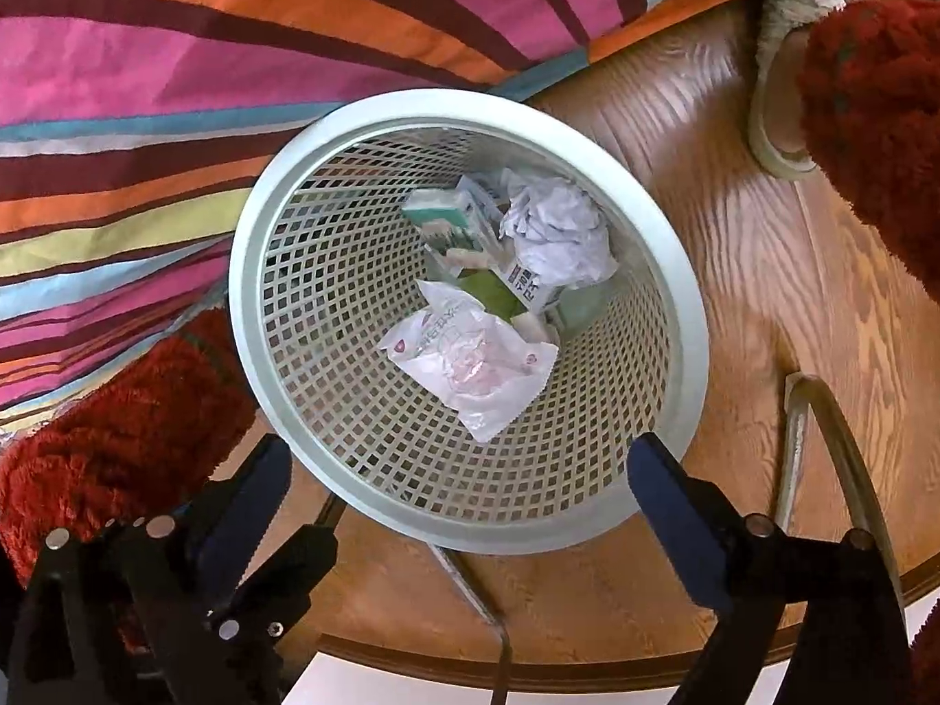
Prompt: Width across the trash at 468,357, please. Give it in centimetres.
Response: 7.3 centimetres

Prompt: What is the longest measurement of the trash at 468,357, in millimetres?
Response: 115 millimetres

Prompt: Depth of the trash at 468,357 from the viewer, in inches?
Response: 11.8 inches

